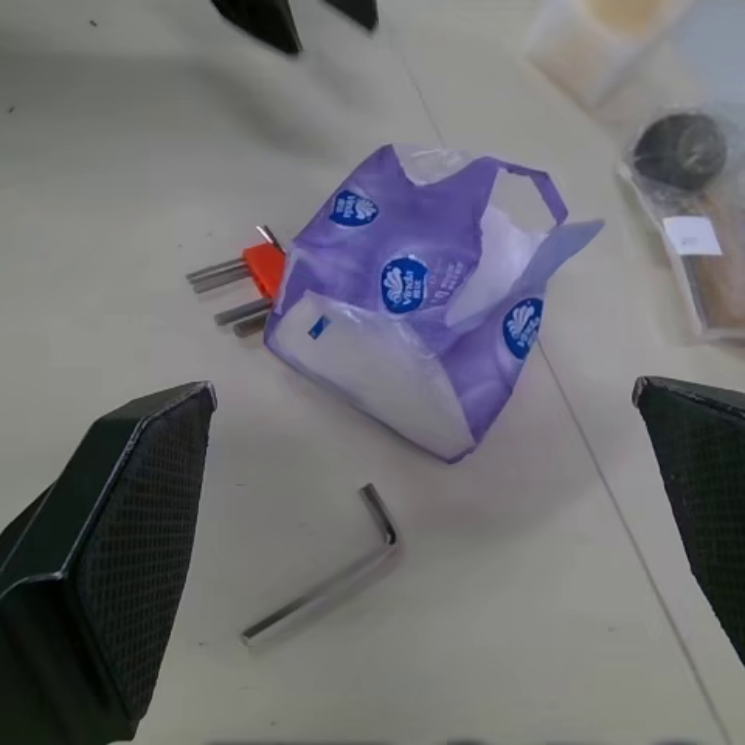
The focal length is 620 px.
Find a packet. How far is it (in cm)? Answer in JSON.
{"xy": [426, 318], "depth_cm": 21.8}
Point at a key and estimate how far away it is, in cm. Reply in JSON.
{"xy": [325, 587], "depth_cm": 20.4}
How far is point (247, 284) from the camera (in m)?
0.266
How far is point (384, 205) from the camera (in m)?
0.249
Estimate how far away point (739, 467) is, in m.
0.075
